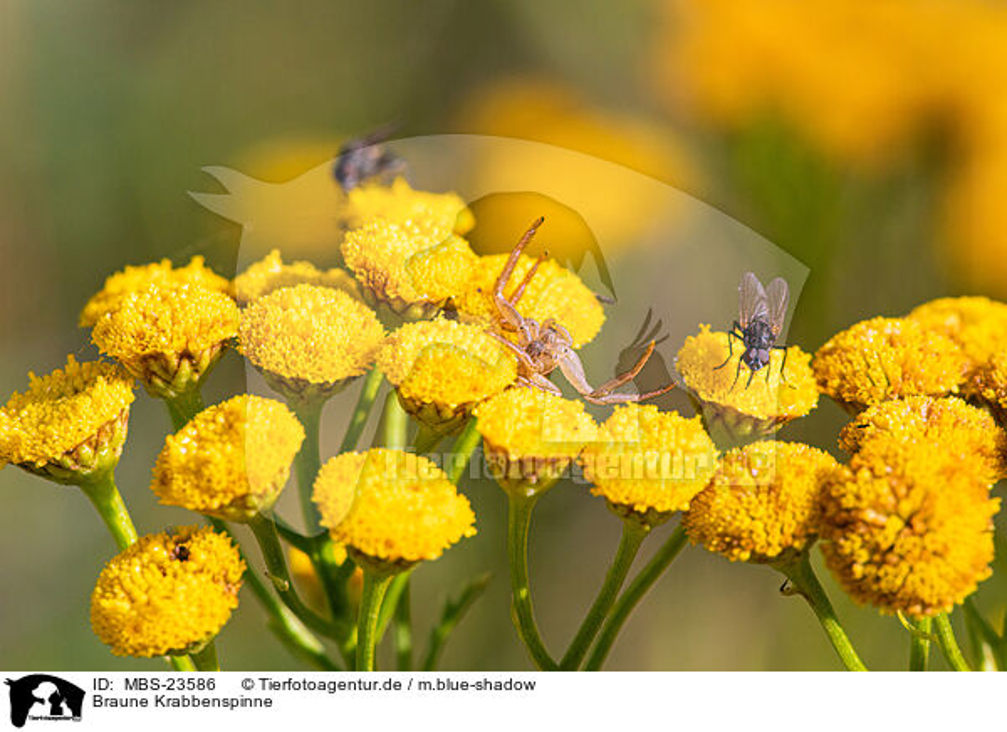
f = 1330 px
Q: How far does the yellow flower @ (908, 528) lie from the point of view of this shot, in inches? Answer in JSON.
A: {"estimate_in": 2.8}
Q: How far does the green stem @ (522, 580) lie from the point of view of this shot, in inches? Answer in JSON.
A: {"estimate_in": 3.1}
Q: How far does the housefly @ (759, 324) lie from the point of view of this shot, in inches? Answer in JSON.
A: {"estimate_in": 3.3}
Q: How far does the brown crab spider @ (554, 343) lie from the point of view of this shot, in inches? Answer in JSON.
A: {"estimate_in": 3.2}
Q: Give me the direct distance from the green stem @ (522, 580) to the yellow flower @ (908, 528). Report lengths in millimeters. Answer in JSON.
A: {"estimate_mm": 22}
